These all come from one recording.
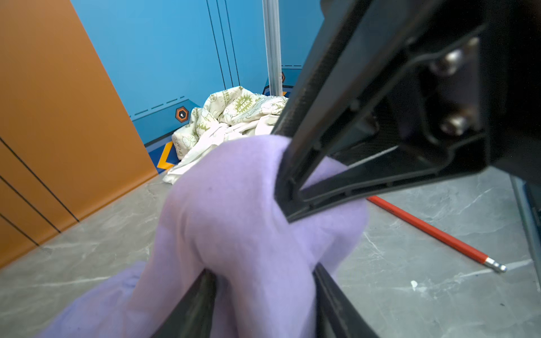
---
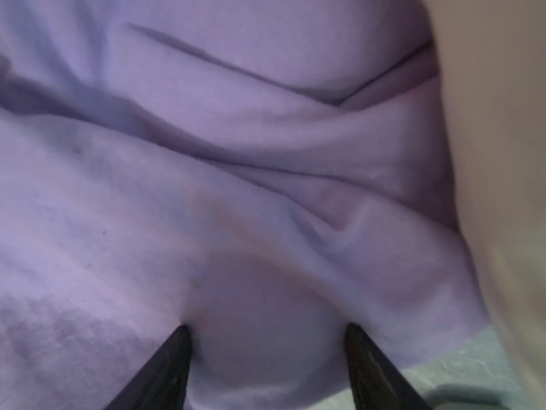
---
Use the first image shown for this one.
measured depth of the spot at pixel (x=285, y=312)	2.5in.
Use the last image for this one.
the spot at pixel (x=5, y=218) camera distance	3.3in.
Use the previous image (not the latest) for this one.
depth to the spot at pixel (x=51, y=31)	13.7in.
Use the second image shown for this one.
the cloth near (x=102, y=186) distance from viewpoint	3.1in.
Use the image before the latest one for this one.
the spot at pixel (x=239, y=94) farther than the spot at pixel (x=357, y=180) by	20.1in.
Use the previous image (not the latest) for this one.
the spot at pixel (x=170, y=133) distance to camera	22.6in.
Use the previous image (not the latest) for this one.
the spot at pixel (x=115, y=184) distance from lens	19.6in.
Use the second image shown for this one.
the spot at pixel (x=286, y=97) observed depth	3.1in.
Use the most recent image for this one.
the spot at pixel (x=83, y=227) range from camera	3.3in.
